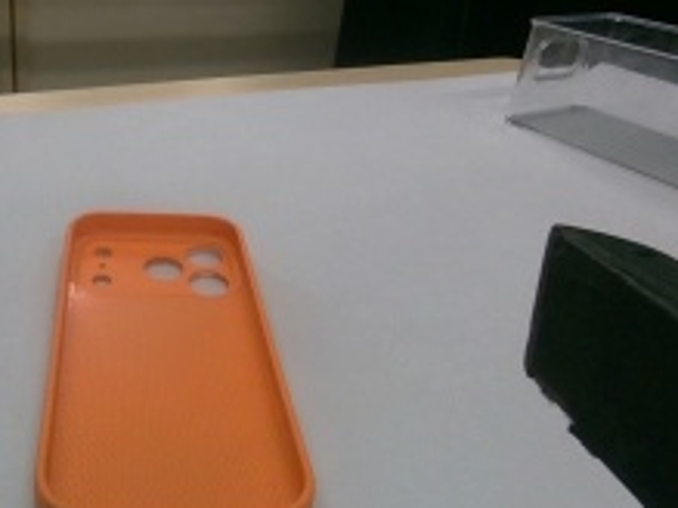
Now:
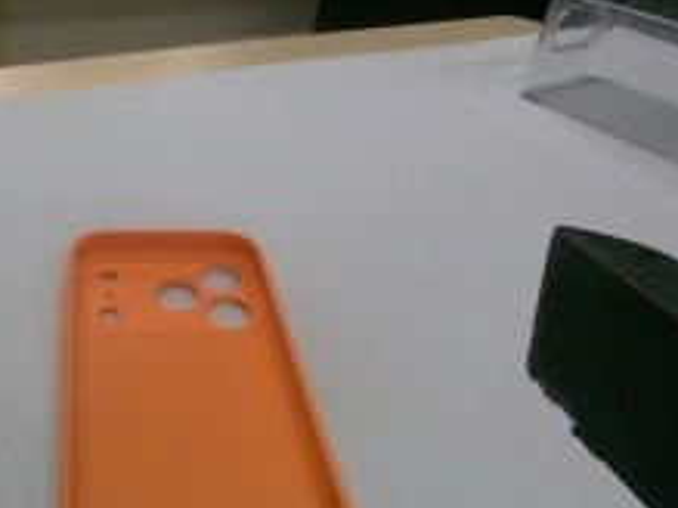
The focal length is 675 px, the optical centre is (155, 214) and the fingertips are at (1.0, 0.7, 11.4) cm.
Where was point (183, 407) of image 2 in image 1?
[160, 354]
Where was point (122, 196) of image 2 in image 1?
[121, 191]
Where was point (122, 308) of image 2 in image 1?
[112, 276]
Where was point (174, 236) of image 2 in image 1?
[164, 219]
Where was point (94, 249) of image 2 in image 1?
[91, 228]
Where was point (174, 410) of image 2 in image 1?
[152, 356]
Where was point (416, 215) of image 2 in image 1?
[396, 215]
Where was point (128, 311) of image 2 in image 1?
[118, 279]
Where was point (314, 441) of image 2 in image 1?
[275, 384]
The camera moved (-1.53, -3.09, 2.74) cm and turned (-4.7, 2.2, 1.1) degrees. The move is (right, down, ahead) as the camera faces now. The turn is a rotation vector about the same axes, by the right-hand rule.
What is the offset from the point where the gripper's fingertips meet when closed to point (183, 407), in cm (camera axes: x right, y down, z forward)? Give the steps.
In image 1: (160, 354)
Lens distortion: small
Without the rotation = (160, 354) rotated by (4.7, -2.2, -1.1) degrees = (136, 297)
Disparity in y = 297 - 407 = -110 px
Pixels from centre = 297 - 214 = 83 px
Depth = (focal length * move down - pixels from centre * move ahead) / disparity = (675 * (-3.09) - 83 * 2.74) / (-110) = (-2085.75 - 227.42) / (-110) = -2313.17 / (-110) = 21.0 cm
Right of the camera = (x - centre x) * depth / focal length = (183 - 155) * 21.0 / 675 = 0.9 cm
Down from the camera = (y - centre y) * depth / focal length = (407 - 214) * 21.0 / 675 = 6.0 cm
From the fingertips = (right, down, depth) - fingertips = (0.9, 6.0, 21.0) - (1.0, 0.7, 11.4) = (-0.1, 5.3, 9.6) cm
Between the fingers? no
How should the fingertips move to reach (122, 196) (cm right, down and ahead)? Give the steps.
In image 1: (121, 191)
Lens distortion: small
Without the rotation = (121, 191) rotated by (4.7, -2.2, -1.1) degrees = (94, 136)
Disparity in y = 136 - 196 = -60 px
Pixels from centre = 136 - 214 = -78 px
Depth = (focal length * move down - pixels from centre * move ahead) / disparity = (675 * (-3.09) - (-78) * 2.74) / (-60) = (-2085.75 - (-213.72)) / (-60) = -1872.03 / (-60) = 31.2 cm
Right of the camera = (x - centre x) * depth / focal length = (122 - 155) * 31.2 / 675 = -1.5 cm
Down from the camera = (y - centre y) * depth / focal length = (196 - 214) * 31.2 / 675 = -0.8 cm
From the fingertips = (right, down, depth) - fingertips = (-1.5, -0.8, 31.2) - (1.0, 0.7, 11.4) = (-2.5, -1.5, 19.8) cm
Between the fingers? no
